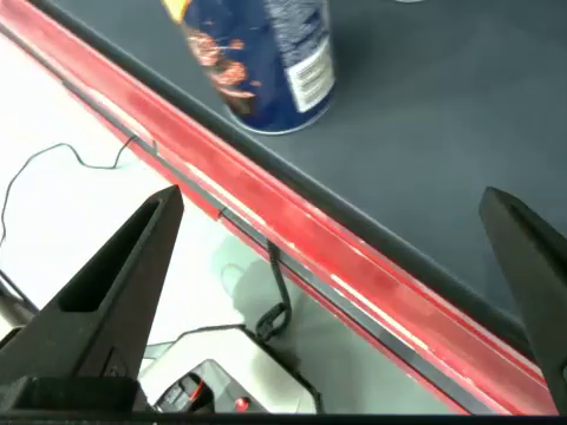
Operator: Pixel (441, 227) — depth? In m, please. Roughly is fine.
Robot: 0.17
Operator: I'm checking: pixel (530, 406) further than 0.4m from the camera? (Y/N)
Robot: N
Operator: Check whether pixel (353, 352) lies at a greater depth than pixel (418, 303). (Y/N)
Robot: Y
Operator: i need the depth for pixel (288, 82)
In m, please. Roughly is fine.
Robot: 0.17
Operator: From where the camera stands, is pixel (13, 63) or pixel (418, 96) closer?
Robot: pixel (418, 96)
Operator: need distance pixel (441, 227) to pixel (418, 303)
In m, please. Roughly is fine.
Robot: 0.04
